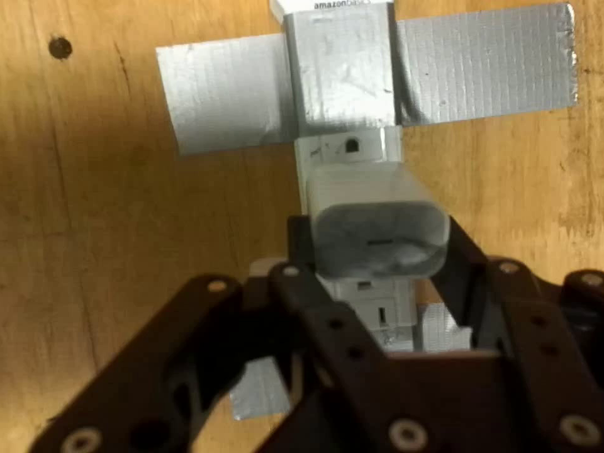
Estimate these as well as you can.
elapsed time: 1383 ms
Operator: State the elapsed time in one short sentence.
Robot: The elapsed time is 1383 ms.
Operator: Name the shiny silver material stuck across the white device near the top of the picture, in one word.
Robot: Tape
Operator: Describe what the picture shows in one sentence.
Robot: A dark gripper holds a pale, rounded block-shaped plug over a white power strip that is fastened to a wooden surface with silver tape.
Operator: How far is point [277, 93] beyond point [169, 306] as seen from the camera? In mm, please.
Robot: ~108 mm.
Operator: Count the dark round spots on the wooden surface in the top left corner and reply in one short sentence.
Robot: There is one dark round spot.
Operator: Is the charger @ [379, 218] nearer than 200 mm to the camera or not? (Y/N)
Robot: Y.
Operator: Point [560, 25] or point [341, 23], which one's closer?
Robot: Point [341, 23].
